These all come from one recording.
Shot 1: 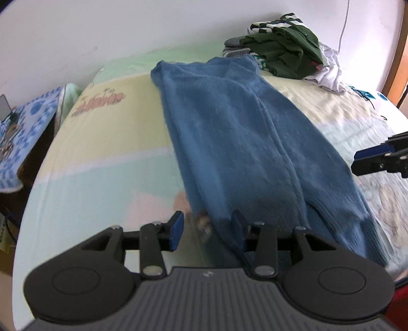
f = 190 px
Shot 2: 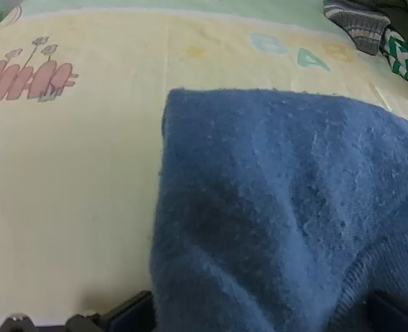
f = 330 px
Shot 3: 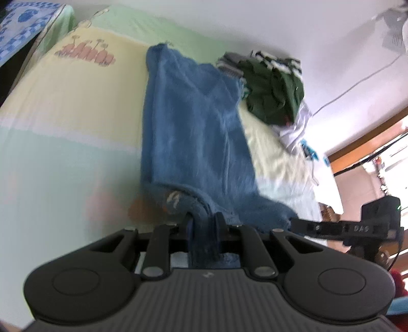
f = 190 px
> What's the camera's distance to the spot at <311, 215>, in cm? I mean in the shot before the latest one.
approximately 12.6 cm
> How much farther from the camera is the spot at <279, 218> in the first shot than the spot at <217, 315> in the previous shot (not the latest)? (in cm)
6.5 cm
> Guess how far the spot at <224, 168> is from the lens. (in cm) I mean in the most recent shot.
approximately 30.1 cm
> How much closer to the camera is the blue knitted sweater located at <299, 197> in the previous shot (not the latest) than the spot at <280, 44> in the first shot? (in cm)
27.6 cm
